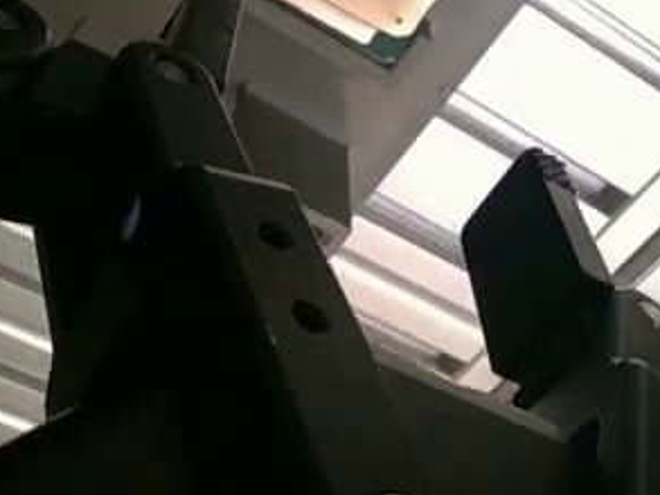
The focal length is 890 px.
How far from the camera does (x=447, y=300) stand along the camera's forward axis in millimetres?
284

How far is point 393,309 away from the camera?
286mm

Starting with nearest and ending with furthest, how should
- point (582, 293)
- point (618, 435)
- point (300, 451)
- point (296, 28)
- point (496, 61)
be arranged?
point (300, 451) < point (618, 435) < point (582, 293) < point (296, 28) < point (496, 61)

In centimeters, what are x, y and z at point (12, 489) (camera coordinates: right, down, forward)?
(-2.2, 1.7, 6.5)

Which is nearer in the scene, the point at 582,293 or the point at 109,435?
the point at 109,435

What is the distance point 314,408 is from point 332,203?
0.145 m

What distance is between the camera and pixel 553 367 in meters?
0.119

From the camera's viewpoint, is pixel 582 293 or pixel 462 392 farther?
pixel 582 293

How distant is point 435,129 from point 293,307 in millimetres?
172

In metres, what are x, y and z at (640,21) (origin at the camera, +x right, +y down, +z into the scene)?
(0.081, -0.059, 0.225)

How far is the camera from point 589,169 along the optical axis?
255mm

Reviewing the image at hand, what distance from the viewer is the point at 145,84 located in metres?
0.103

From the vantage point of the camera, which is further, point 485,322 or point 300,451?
point 485,322

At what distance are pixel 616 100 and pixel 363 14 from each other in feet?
0.269

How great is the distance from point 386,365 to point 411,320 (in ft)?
0.667

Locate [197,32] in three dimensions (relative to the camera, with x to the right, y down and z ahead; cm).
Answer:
(-1.9, -3.1, 12.7)

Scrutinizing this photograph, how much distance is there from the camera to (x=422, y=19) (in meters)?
0.211

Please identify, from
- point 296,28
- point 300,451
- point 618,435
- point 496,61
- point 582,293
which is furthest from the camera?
point 496,61

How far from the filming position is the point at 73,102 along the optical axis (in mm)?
105

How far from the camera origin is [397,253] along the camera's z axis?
27.1 centimetres

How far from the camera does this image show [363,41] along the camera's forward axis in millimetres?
207

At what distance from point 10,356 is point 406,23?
0.579 feet
